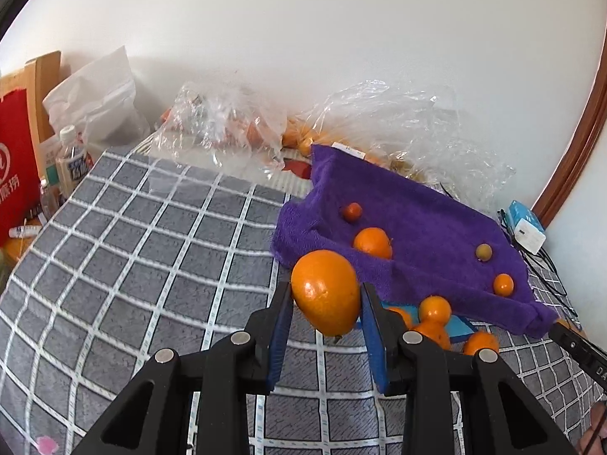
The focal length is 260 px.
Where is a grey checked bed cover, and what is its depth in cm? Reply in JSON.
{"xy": [141, 260], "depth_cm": 17.6}
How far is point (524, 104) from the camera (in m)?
0.43
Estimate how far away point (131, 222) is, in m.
0.20
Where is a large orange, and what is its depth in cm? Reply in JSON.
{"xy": [325, 293], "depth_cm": 10.2}
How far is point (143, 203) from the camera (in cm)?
21.8
